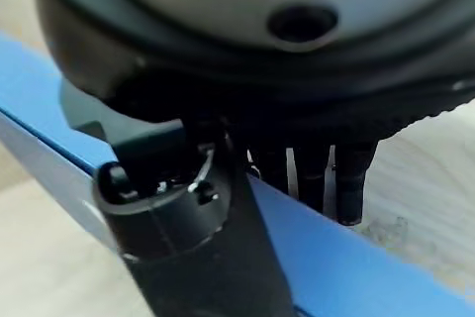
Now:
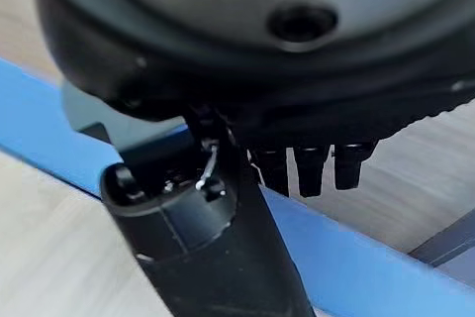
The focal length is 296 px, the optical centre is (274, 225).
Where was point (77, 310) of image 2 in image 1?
out of view
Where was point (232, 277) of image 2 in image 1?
on the gripper
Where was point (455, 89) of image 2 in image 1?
on the gripper
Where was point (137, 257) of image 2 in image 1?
on the gripper
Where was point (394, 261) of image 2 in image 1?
moved
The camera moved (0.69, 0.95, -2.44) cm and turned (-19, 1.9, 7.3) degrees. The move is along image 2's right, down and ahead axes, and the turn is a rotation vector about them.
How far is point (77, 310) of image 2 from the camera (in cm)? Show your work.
Match in image 1: out of view, so can't triangulate
Estimated depth: about 25.8 cm
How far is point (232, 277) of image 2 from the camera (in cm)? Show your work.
Match in image 1: it moves with the camera, so can't triangulate
Estimated depth: about 5.8 cm
